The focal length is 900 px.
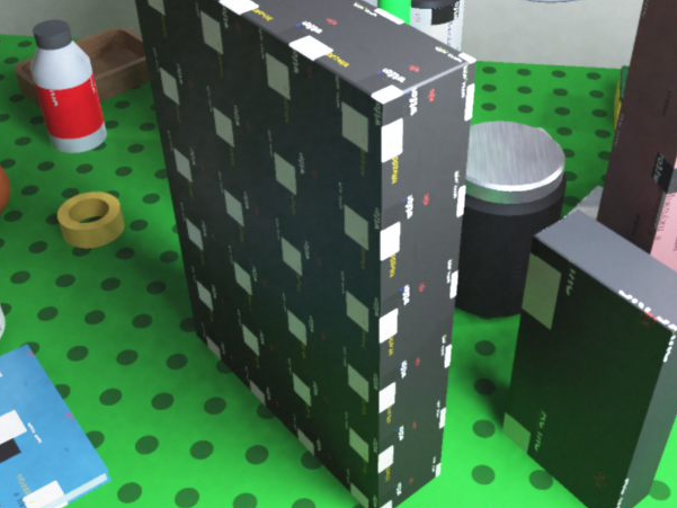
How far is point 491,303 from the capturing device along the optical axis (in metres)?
0.644

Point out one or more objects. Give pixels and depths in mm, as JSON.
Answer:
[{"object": "box", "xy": [602, 362], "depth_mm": 468}, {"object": "bottle", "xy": [65, 89], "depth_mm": 789}, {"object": "jar", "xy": [505, 213], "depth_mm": 589}]

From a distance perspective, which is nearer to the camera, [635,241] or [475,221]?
[635,241]

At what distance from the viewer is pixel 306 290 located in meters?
0.472

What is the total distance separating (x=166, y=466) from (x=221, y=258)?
138 mm

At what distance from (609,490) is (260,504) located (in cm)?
20.7

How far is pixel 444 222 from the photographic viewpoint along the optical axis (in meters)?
0.414

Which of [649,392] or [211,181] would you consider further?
[211,181]

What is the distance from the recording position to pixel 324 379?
0.504 metres

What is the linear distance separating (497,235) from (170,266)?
0.264 meters

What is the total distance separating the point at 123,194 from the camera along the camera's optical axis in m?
0.784

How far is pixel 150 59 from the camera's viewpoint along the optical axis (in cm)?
50.1

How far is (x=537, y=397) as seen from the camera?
0.530 m

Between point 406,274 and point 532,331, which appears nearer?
point 406,274

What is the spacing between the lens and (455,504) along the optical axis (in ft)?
1.782

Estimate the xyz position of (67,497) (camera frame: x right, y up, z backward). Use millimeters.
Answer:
(-164, -147, -550)

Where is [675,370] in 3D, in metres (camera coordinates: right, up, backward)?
(0.171, -0.059, -0.447)

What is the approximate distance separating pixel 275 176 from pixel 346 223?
0.055m
